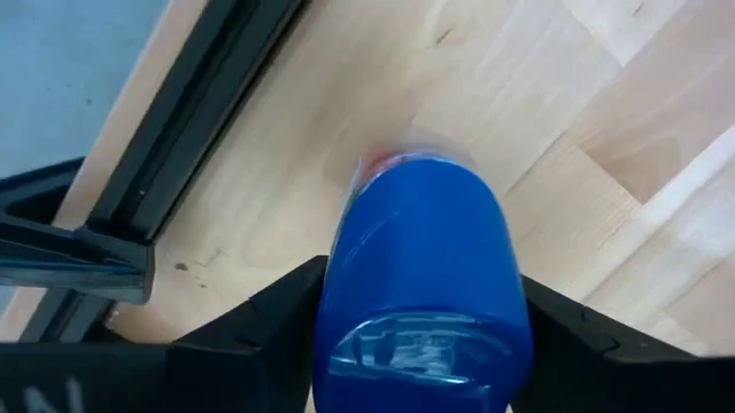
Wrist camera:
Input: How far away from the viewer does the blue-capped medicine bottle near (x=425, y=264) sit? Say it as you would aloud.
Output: Three inches
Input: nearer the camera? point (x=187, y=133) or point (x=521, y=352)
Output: Point (x=521, y=352)
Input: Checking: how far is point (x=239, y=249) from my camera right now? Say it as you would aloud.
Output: Six inches
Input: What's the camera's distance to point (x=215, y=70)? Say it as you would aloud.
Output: Five inches
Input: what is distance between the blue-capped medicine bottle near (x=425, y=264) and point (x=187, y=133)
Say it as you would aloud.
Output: Four inches
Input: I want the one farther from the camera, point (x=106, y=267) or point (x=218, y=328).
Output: Point (x=106, y=267)
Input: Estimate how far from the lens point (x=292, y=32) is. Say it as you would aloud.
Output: Five inches
